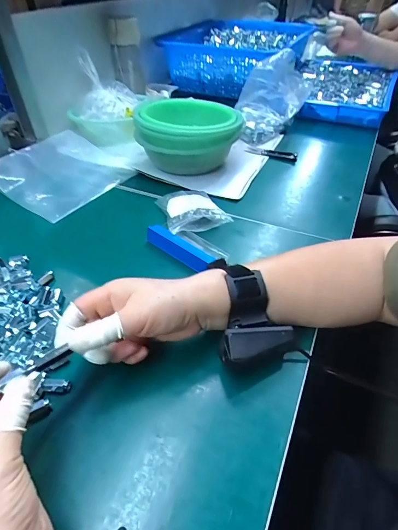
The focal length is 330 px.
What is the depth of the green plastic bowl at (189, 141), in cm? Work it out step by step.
Edges: (133, 134), (241, 134)
Actual size: about 19.0 cm
Size in the image = 241 - 133 = 108 px
Distance from the camera = focal length * actual size / size in the image = 330 * 19.0 / 108 = 58.1 cm
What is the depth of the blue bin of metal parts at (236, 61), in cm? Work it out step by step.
Edges: (154, 39), (307, 38)
Actual size: about 44.7 cm
Size in the image = sqrt((307 - 154)^2 + (39 - 38)^2) = 153 px
Distance from the camera = focal length * actual size / size in the image = 330 * 44.7 / 153 = 96.4 cm
